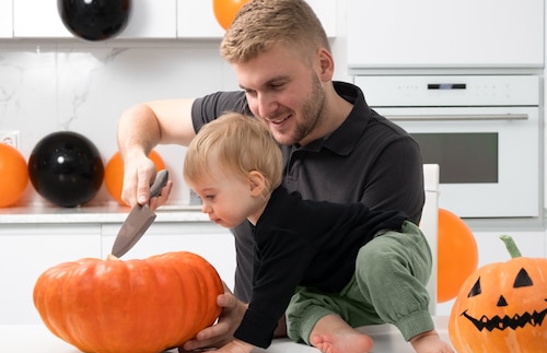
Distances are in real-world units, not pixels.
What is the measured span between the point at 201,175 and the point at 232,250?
1879 millimetres

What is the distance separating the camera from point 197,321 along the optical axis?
52.4 inches

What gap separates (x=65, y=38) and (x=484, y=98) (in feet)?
5.21

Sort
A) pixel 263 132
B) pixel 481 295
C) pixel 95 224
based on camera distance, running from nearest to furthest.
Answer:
pixel 481 295 → pixel 263 132 → pixel 95 224

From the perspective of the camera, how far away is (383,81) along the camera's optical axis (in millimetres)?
3325

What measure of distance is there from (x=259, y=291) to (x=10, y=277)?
209cm

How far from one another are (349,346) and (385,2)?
7.29ft

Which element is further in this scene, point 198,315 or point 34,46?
point 34,46

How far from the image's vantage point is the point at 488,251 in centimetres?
329

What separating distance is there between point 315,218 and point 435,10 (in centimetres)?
207

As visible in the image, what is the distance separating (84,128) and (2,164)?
0.43 m

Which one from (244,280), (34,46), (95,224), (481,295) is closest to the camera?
(481,295)

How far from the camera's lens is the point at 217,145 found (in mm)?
1391

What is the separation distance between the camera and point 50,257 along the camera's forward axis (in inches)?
128

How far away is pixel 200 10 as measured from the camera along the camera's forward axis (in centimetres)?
360

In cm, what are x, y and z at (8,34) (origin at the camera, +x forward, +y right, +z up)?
(359, -98, 53)

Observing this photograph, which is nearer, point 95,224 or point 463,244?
point 463,244

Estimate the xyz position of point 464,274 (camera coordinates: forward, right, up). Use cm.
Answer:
(215, 43, -22)

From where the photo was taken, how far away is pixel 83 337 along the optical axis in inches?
49.6

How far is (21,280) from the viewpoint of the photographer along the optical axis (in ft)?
10.7

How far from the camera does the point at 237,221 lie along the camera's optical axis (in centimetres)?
143

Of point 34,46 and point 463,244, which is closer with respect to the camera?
point 463,244

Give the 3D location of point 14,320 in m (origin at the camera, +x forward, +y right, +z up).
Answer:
(3.26, -0.87, -0.48)
